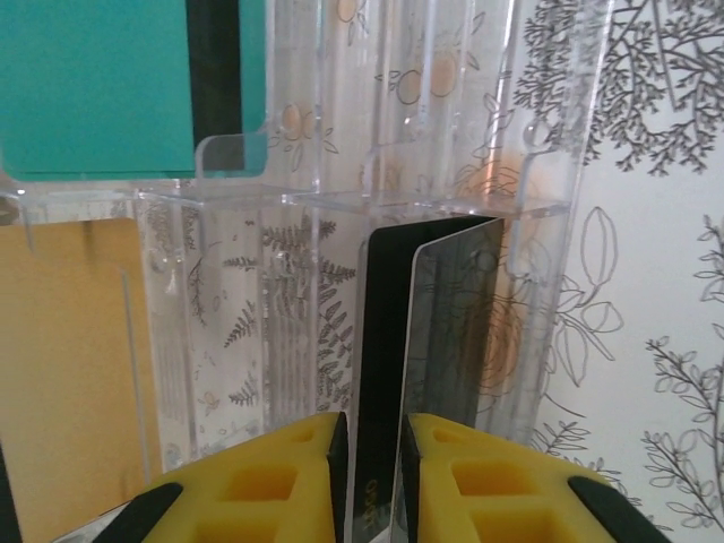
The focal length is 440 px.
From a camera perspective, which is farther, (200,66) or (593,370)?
(593,370)

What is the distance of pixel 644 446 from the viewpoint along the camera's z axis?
4.65 inches

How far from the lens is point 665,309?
0.11m

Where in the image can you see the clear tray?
(453, 206)

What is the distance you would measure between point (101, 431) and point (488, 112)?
0.456ft

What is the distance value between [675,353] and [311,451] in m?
0.10

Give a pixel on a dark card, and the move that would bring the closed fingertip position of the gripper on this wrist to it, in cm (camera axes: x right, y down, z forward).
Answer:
[385, 328], offset (0.2, -2.2, 0.1)

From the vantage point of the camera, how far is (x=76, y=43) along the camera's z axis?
8.0 cm

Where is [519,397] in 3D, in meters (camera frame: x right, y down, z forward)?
(0.048, 0.039, 0.136)

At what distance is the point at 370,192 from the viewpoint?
0.15m

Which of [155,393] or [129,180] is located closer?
[129,180]

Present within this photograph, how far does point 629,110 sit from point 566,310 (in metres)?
0.05

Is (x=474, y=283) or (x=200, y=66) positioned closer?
(x=200, y=66)

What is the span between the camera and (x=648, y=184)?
106mm

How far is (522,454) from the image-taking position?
0.07 meters

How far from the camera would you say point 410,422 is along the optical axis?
0.08 m

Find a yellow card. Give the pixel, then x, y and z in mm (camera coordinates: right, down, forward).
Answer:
(68, 341), at (-74, 17, 108)

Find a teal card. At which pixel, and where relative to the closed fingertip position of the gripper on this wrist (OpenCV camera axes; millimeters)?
(102, 79), offset (-52, -71, -10)

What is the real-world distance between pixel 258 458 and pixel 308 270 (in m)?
0.11

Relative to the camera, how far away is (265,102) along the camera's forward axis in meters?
0.11

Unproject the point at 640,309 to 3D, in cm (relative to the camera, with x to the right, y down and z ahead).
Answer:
(7.1, 1.0, 11.2)
